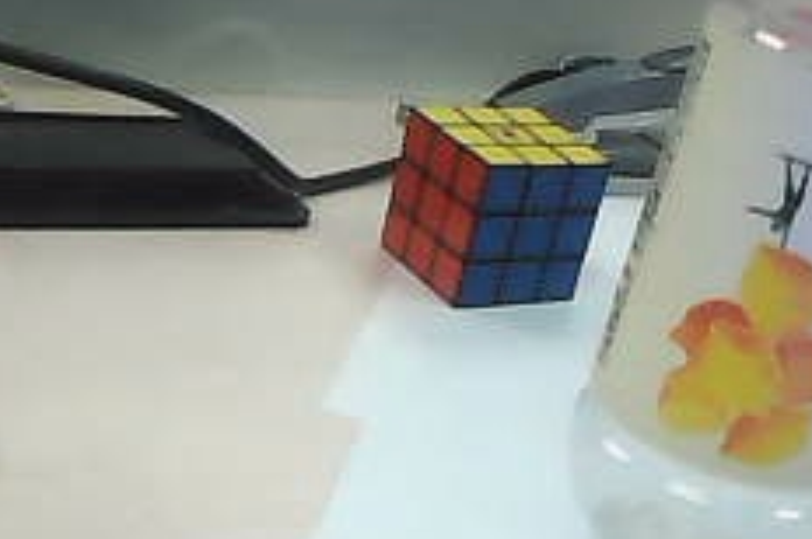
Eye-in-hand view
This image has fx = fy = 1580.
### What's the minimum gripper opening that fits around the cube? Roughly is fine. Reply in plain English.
The cube: about 3 inches.

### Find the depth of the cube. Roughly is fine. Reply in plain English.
Depth: 23 inches.

